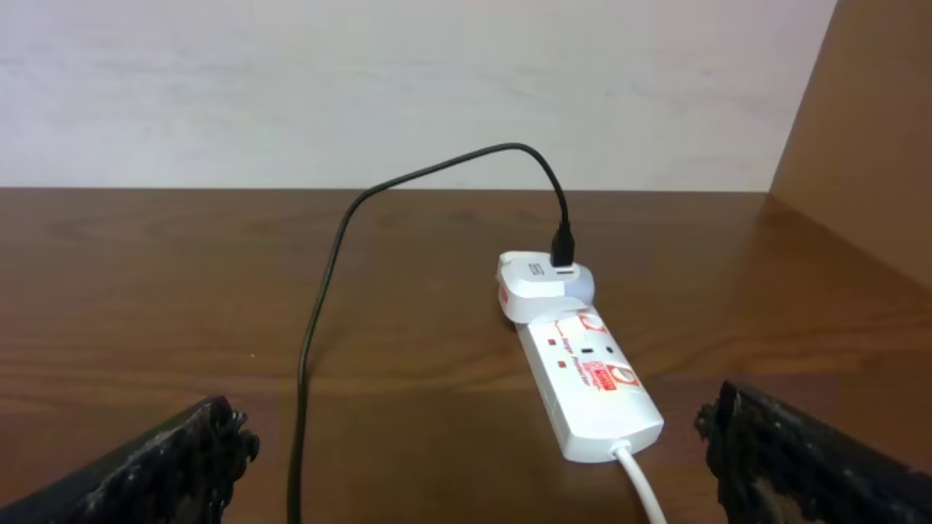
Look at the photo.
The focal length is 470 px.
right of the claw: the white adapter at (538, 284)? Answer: yes
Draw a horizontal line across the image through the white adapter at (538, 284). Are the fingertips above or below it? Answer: below
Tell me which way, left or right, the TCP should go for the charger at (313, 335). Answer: left
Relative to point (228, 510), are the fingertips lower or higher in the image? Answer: higher
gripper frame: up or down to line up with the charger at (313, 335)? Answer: down
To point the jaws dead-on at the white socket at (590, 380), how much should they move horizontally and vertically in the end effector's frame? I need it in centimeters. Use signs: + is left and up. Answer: -8.2, -12.6
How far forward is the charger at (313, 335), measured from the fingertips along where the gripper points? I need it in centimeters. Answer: 23.3
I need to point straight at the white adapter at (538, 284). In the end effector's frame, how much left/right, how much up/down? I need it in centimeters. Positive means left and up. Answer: -5.3, -8.5
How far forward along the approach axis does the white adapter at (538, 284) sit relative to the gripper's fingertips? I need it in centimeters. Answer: 22.9
